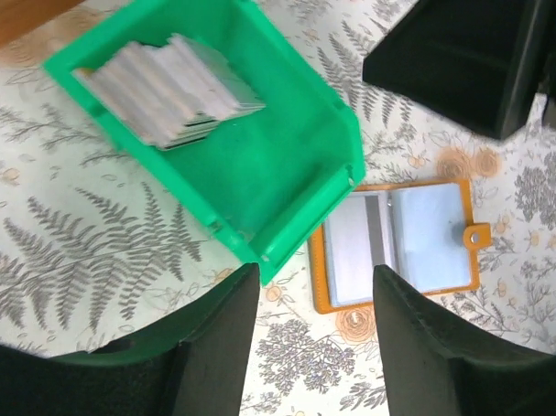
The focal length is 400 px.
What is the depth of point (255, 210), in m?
0.315
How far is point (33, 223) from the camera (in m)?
0.263
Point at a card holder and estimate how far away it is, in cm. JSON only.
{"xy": [402, 226], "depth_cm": 35.3}
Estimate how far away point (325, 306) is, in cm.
32.6
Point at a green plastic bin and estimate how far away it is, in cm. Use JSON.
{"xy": [262, 178], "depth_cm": 31.8}
